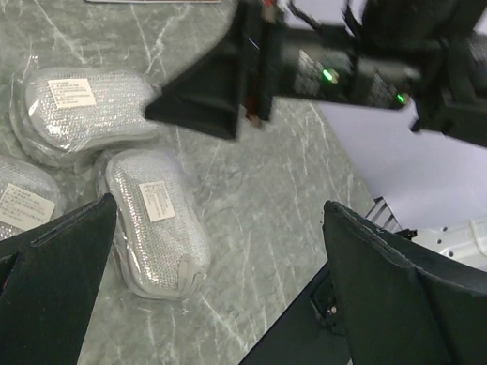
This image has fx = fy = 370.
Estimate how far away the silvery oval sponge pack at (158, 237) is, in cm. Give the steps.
Actual size: about 15.8 cm
Endpoints: (129, 150), (178, 298)
Apparent size = sqrt((178 - 129)^2 + (298 - 150)^2) = 156 px
Depth = focal length * actual size / apparent size = 370 * 15.8 / 156 = 37.5 cm
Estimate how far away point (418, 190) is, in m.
0.784
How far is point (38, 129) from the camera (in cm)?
33.8
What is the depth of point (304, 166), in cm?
68.6
